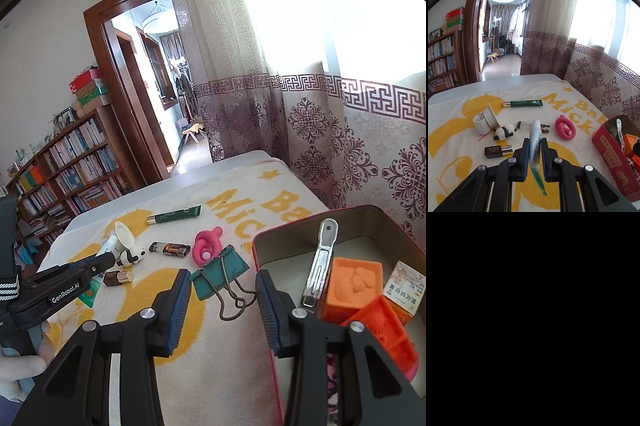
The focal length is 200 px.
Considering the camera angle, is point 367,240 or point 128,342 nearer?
point 128,342

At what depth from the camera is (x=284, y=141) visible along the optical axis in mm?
646

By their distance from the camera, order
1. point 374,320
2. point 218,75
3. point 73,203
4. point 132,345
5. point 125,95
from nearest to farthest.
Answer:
1. point 132,345
2. point 374,320
3. point 218,75
4. point 125,95
5. point 73,203

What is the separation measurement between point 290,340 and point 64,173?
196.8 centimetres

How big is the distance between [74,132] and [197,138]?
259.0 cm

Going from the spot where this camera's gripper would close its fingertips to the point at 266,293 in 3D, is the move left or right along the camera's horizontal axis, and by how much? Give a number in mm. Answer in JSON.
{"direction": "right", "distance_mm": 20}

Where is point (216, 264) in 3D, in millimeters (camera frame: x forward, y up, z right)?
(121, -31, 2)

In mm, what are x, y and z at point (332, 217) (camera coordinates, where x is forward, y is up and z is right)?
(218, -4, 148)

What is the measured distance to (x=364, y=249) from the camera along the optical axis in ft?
0.695

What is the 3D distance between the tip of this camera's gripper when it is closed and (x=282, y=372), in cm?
12.1

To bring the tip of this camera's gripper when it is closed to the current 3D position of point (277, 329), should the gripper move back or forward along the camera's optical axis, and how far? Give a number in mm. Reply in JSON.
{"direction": "back", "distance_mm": 60}

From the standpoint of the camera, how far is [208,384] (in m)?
0.146

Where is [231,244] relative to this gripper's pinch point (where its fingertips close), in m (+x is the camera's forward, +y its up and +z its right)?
(0.183, -0.005, 0.022)

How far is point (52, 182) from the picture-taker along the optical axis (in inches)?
56.43

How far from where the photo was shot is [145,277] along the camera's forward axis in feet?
1.007

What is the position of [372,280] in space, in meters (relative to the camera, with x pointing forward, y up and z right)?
(0.131, -0.059, 0.143)

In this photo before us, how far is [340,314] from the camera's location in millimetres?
129

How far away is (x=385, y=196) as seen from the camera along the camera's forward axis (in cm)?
24.9

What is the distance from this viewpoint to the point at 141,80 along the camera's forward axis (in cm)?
205.0

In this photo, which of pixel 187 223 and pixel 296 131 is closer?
pixel 187 223

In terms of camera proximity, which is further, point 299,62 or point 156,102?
point 156,102

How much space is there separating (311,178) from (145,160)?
1365 millimetres

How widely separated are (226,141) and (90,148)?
4.042ft

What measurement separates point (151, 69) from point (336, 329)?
11.406 ft

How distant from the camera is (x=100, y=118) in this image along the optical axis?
1.160 m

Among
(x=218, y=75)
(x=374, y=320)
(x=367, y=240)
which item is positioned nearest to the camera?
(x=374, y=320)

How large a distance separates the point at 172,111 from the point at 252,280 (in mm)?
3736
